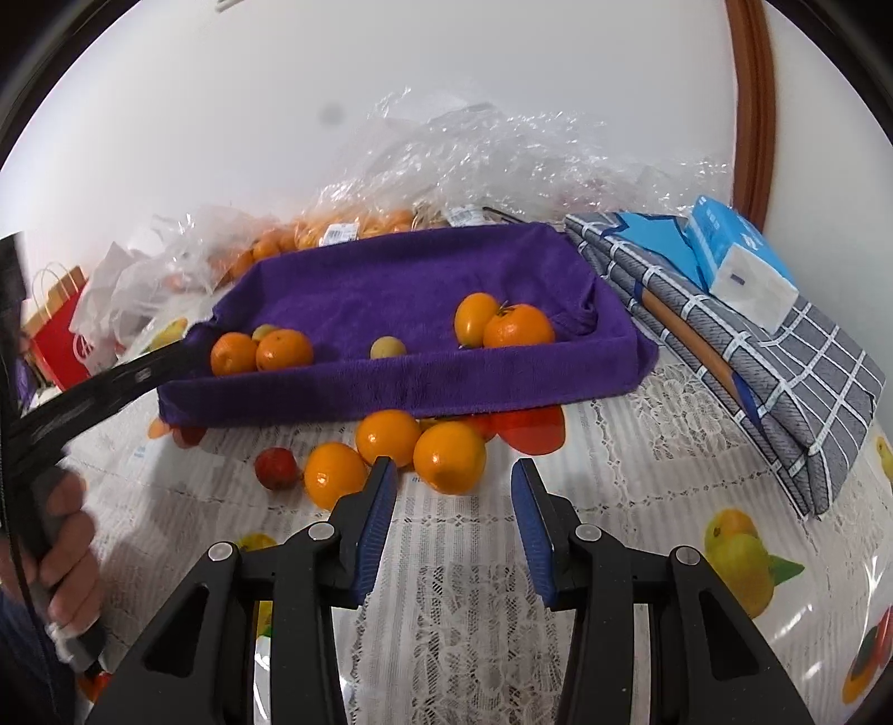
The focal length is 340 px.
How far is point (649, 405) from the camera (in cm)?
18.8
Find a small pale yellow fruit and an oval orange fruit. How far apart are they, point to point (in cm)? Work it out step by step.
Small pale yellow fruit: at (389, 346), depth ≈ 21.2 cm
Oval orange fruit: at (451, 454), depth ≈ 15.0 cm
Offset across the image ≈ 6.7 cm
Depth offset = 21.2 - 15.0 = 6.2 cm
Distance = √(offset across the image² + depth offset²) = √(6.7² + 6.2²) = 9.1 cm
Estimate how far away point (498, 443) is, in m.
0.18
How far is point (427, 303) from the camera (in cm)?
28.4
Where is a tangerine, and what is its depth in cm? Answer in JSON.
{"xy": [283, 348], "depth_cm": 20.9}
